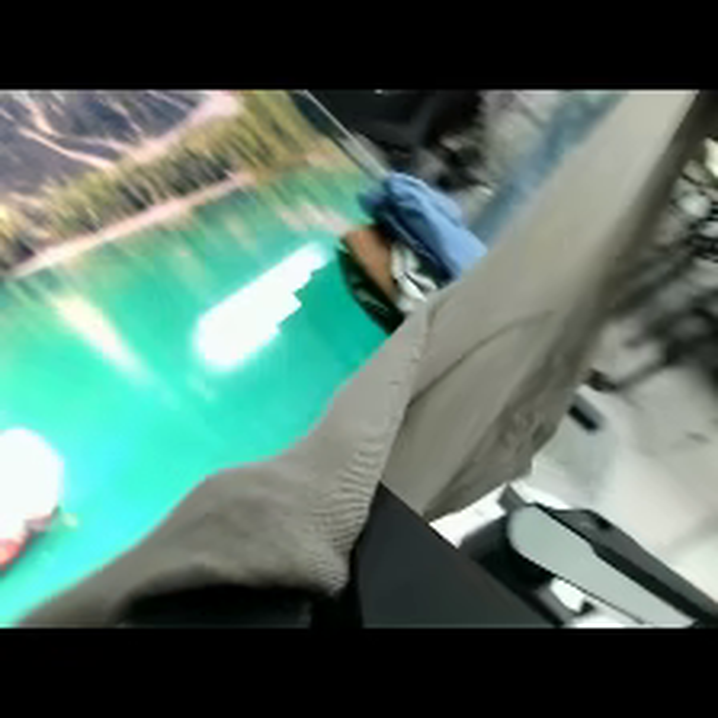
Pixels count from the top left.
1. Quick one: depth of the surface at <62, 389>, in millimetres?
The camera is 722 millimetres from the surface at <62, 389>.
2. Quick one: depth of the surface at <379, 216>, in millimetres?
The camera is 1017 millimetres from the surface at <379, 216>.
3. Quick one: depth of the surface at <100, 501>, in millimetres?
The camera is 680 millimetres from the surface at <100, 501>.
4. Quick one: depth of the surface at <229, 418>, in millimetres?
The camera is 816 millimetres from the surface at <229, 418>.
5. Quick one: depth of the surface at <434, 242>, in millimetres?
The camera is 974 millimetres from the surface at <434, 242>.
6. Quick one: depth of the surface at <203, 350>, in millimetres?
The camera is 848 millimetres from the surface at <203, 350>.
